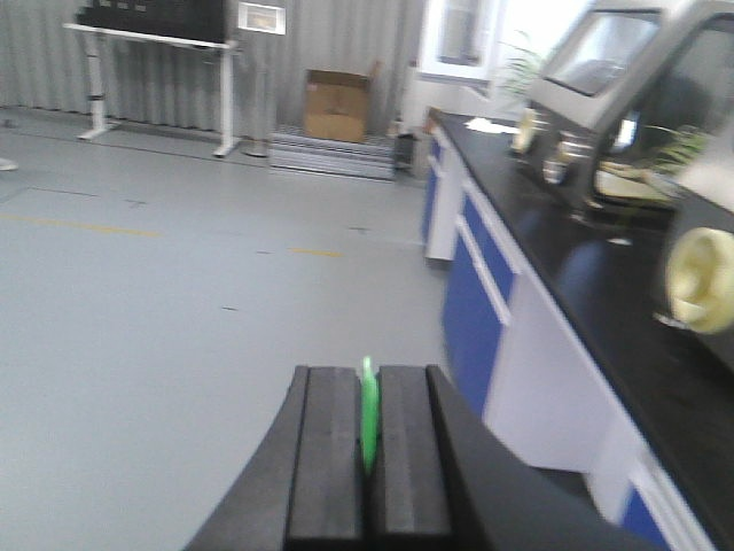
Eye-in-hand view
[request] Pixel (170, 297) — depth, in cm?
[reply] About 231.0 cm.
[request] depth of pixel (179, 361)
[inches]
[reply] Pixel (179, 361) sits about 76.2 in away.
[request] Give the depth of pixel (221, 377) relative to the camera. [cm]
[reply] Depth: 187.8 cm.
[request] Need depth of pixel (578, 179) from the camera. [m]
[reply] 1.463 m.
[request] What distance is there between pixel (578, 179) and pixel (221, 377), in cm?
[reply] Roughly 125.6 cm in a straight line.
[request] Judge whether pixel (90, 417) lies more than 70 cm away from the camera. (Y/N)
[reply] Y
